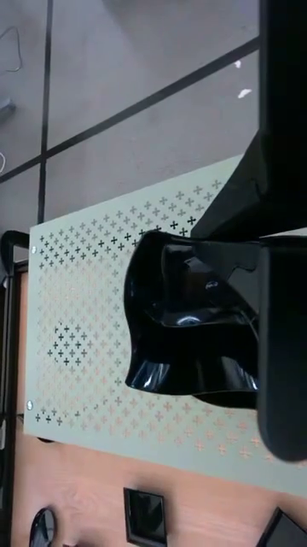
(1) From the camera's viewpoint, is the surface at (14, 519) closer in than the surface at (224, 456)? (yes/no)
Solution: No
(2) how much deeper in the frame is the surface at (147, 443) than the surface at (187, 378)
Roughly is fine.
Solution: Around 73 millimetres
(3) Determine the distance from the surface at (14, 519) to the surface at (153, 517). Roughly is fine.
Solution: Around 314 millimetres
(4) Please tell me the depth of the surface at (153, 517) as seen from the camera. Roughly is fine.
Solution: Around 351 millimetres
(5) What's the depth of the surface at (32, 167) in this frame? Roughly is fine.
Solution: Around 2096 millimetres
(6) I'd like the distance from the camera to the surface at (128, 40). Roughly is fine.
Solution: Around 1744 millimetres
